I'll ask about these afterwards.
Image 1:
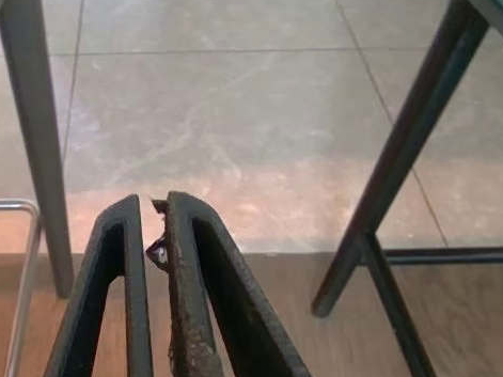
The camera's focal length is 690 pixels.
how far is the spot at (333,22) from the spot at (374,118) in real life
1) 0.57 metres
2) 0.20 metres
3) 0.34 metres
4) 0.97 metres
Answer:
3)
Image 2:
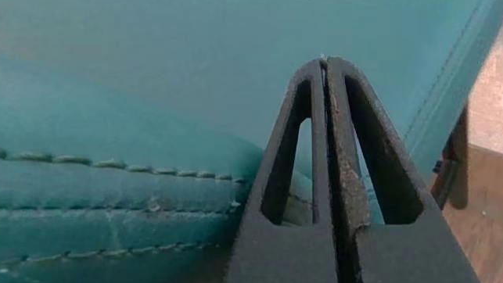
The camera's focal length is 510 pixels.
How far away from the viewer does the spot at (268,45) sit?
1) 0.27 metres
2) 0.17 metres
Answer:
1)
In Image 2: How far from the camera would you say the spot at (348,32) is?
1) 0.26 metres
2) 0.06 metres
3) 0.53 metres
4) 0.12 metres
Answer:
1)
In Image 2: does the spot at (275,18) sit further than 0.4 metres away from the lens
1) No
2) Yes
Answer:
1)
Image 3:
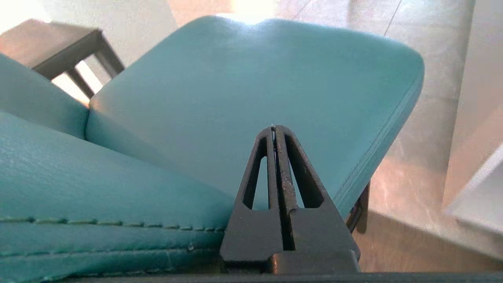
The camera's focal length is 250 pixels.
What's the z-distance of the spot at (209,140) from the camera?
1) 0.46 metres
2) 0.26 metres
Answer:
2)
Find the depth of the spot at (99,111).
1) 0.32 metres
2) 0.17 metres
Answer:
1)
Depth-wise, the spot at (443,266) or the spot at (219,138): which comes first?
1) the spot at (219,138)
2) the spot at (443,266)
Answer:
1)
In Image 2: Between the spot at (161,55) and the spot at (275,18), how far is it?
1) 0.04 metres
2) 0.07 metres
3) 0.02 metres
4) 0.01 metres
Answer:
2)
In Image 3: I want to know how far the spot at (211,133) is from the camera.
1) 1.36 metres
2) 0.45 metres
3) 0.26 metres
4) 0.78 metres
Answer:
3)
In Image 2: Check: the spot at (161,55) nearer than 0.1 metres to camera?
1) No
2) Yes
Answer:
1)
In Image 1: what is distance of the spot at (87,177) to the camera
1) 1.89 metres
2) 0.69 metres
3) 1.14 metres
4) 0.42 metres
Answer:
3)
